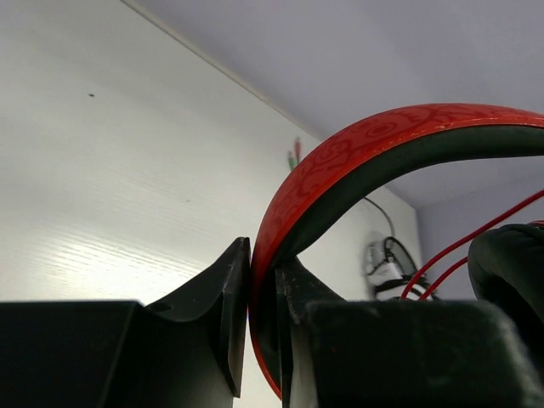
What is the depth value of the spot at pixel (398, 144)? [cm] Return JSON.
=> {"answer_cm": 9.6}
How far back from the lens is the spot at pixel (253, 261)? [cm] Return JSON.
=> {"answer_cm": 11.8}
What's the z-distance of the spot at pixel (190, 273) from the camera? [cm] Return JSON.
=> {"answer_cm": 40.0}
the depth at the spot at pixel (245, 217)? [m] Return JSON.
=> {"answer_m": 0.486}
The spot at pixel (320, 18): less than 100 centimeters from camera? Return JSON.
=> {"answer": true}
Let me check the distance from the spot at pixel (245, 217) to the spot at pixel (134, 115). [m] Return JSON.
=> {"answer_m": 0.198}
